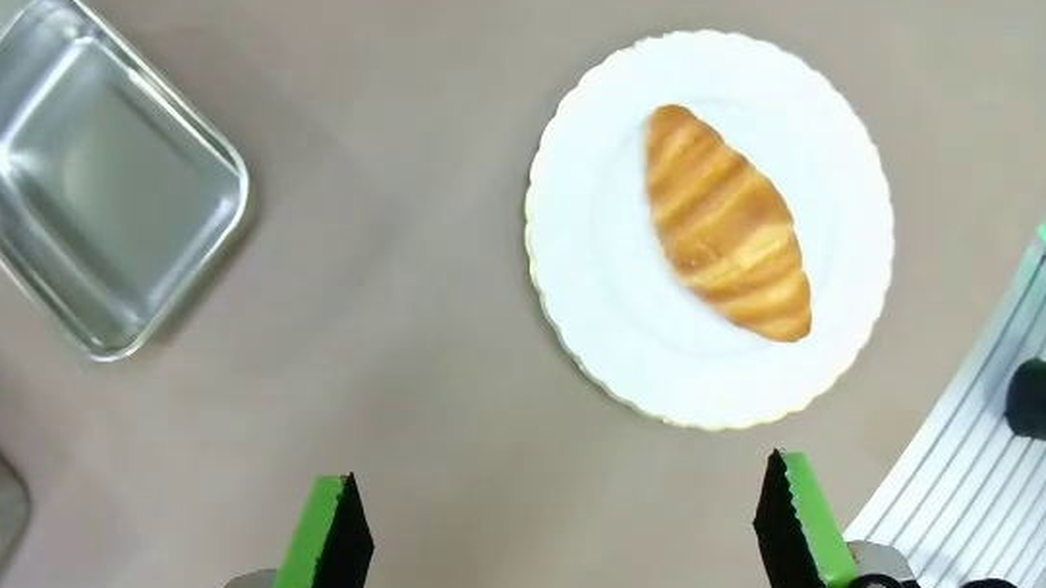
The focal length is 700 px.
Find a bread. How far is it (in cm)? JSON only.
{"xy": [726, 219], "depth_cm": 35.1}
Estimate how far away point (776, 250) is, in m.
0.35
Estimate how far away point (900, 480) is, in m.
0.56
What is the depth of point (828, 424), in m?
0.40
